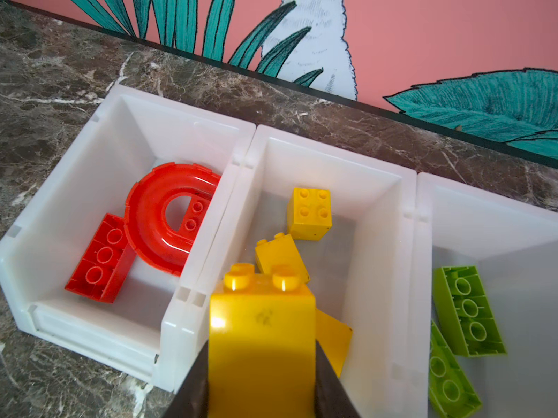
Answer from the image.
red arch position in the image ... (172, 217)
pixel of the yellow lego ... (261, 322)
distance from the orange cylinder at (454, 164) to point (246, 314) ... can't see any orange cylinder
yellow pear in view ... no
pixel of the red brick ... (99, 257)
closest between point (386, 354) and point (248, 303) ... point (248, 303)
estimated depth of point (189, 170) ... 21.3 cm
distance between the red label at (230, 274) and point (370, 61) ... red label not visible
